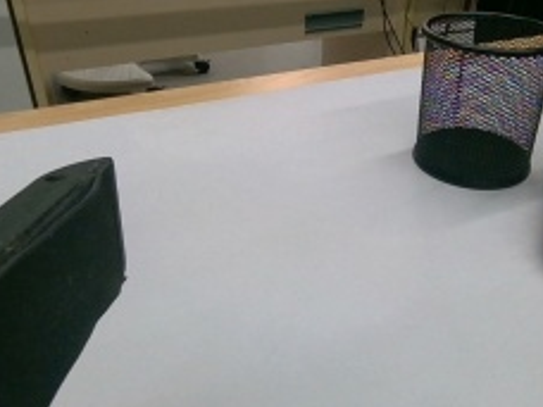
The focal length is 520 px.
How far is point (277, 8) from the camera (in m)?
1.561
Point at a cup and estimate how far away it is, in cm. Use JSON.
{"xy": [491, 51], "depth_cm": 29.9}
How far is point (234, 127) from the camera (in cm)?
42.2
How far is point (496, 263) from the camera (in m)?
0.277
